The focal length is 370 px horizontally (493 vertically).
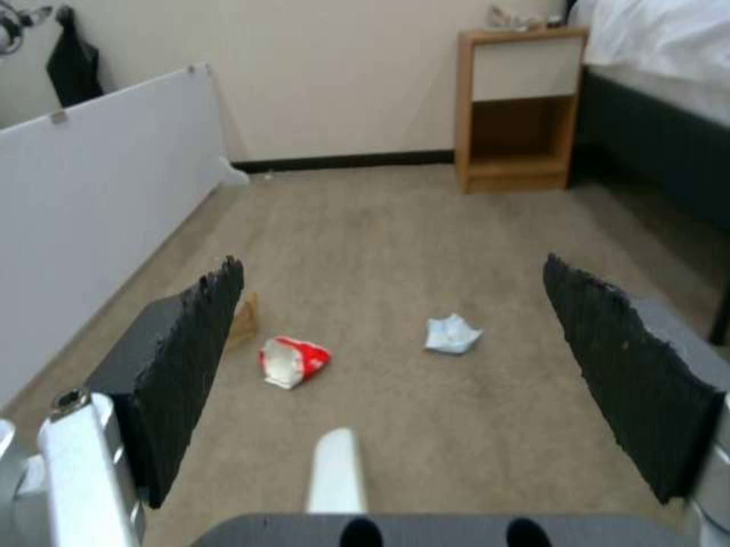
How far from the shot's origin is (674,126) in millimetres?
905

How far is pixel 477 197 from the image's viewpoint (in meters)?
1.470

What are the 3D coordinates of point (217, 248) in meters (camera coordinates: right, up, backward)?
(-0.524, 0.064, -1.303)

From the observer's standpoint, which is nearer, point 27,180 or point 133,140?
point 27,180

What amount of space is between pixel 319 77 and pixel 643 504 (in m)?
1.578

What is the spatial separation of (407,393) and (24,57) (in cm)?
211.2

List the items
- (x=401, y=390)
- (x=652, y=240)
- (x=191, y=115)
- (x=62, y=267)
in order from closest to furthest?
(x=401, y=390) < (x=62, y=267) < (x=652, y=240) < (x=191, y=115)

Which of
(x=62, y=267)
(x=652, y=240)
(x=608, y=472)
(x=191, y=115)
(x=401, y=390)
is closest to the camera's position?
(x=608, y=472)

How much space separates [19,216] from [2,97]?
1455mm

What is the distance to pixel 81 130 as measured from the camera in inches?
39.35

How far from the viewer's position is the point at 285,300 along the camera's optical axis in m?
1.054

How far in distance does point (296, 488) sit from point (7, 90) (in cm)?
216.1

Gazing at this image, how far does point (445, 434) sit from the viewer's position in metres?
0.703

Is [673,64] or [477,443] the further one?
[673,64]

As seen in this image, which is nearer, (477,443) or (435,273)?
(477,443)

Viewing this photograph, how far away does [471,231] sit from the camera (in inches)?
50.09

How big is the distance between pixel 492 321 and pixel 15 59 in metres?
2.246

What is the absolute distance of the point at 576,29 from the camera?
125.4cm

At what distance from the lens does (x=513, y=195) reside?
1455 mm

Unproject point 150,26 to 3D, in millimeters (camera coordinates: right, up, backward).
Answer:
(-963, 823, -1641)

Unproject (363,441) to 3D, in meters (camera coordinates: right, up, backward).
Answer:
(-0.006, -0.244, -0.704)

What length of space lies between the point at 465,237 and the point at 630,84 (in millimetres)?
565

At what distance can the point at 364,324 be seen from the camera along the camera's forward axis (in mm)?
960
